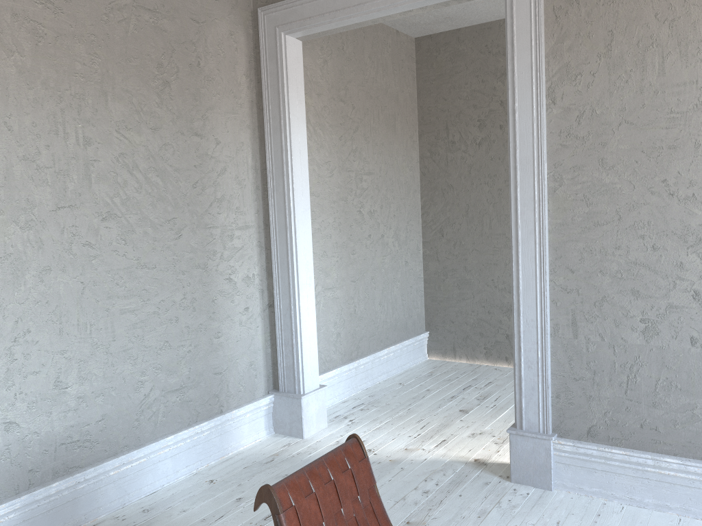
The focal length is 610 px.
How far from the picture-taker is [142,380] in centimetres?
348

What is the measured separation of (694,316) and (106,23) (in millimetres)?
3366

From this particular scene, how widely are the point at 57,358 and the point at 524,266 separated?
96.9 inches

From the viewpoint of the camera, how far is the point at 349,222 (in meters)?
5.20

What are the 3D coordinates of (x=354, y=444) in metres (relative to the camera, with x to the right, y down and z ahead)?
(-0.09, 0.68, 2.28)

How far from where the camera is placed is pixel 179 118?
3680 mm

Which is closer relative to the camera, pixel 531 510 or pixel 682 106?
pixel 682 106

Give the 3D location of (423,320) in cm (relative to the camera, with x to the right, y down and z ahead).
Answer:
(48, 60, 636)

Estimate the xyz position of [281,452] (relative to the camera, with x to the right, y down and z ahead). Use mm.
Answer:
(-634, 1254, 4015)

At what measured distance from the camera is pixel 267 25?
4101 mm

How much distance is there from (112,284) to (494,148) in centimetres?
378

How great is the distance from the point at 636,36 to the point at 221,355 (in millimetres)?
3027

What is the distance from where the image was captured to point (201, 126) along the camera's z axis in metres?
3.82

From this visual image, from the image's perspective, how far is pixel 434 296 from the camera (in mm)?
6294

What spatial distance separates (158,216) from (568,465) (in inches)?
106

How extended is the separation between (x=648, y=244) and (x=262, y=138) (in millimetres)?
2601

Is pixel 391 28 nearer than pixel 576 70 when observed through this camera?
No

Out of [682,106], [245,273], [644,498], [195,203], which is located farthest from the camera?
[245,273]

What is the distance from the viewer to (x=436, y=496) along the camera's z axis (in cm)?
330

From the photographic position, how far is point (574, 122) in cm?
312

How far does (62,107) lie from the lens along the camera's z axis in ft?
10.0

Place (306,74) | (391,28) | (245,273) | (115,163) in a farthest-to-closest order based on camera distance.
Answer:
1. (391,28)
2. (306,74)
3. (245,273)
4. (115,163)
